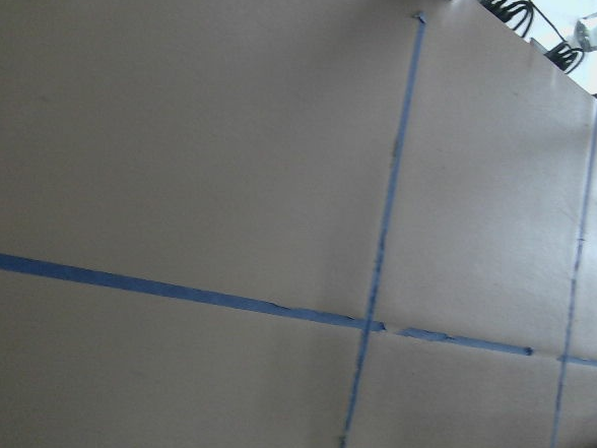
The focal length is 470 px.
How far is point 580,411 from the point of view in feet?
2.50

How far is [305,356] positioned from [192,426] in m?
0.12

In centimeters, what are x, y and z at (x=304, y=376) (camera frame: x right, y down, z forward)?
(0.5, 14.4, 44.2)

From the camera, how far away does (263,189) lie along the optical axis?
418 millimetres

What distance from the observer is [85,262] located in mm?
328

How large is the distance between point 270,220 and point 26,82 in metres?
0.21

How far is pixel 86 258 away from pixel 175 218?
0.234 ft

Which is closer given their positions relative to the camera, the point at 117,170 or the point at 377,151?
the point at 117,170

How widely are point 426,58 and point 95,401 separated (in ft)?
1.59

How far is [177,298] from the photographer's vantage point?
0.37 meters

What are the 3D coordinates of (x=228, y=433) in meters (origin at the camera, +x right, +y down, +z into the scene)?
(-0.059, 0.176, 0.393)

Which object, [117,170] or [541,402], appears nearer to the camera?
[117,170]

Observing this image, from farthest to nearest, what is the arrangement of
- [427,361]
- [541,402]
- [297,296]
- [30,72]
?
[541,402] → [427,361] → [297,296] → [30,72]

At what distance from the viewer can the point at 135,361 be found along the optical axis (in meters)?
0.35

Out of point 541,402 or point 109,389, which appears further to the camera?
point 541,402

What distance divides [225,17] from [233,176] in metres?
0.13

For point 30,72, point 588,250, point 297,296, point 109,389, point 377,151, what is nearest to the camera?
point 30,72

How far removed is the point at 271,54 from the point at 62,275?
0.837 ft

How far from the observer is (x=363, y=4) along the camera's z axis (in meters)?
0.49

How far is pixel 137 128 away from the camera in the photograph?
0.35 m

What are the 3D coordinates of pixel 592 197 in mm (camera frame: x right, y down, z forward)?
(487, -44, 790)

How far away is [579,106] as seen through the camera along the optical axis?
30.21 inches

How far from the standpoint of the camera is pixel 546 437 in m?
0.70
